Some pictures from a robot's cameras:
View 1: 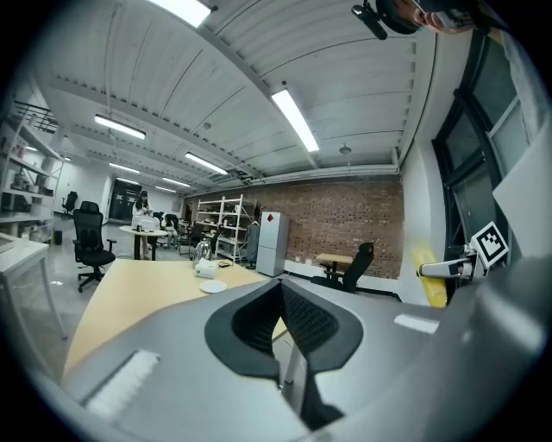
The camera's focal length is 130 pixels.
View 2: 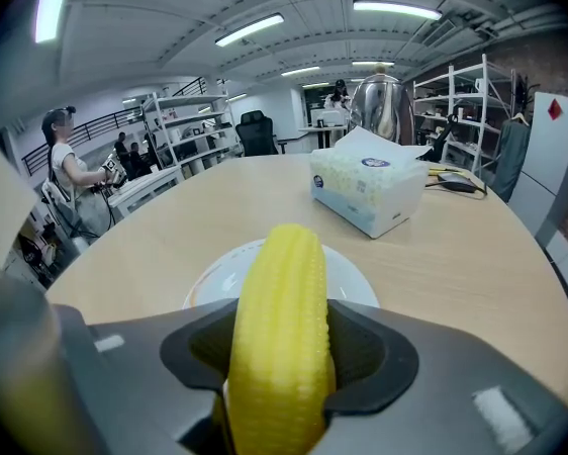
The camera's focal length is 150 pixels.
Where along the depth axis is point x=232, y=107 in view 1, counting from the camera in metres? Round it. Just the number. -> 1.6
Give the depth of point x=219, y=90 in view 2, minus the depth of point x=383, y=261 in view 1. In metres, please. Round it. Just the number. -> 0.9
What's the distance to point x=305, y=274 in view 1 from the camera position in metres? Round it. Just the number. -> 3.0
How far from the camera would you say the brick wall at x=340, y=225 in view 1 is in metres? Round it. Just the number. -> 2.7
